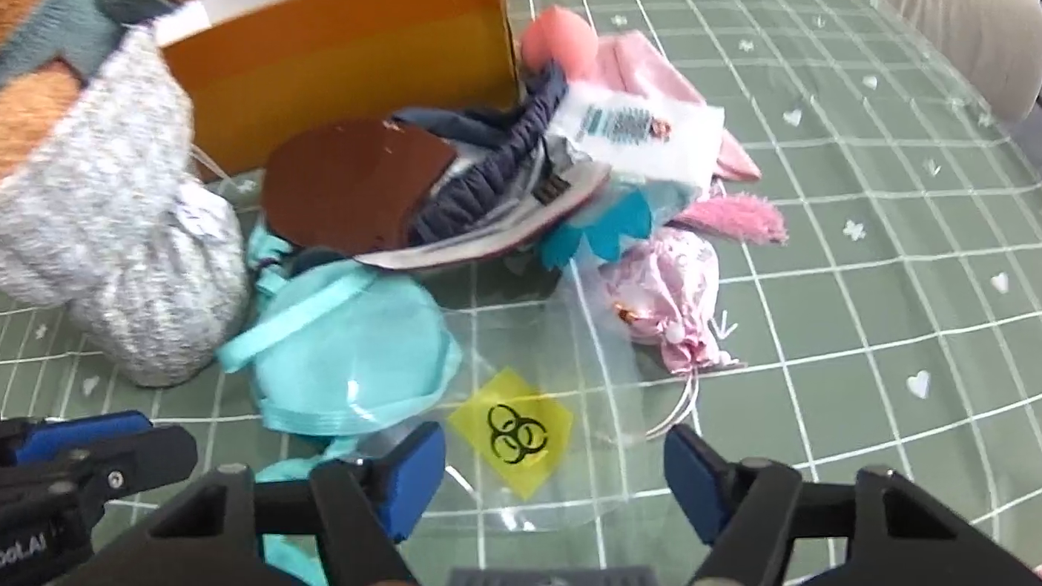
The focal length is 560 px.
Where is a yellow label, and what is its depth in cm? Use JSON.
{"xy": [521, 431], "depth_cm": 22.6}
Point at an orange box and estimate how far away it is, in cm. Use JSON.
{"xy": [372, 9], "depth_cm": 26.3}
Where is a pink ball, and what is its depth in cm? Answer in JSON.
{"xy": [562, 35], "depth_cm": 32.9}
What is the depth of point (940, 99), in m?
0.341
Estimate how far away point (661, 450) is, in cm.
21.9
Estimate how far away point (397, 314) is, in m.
0.231
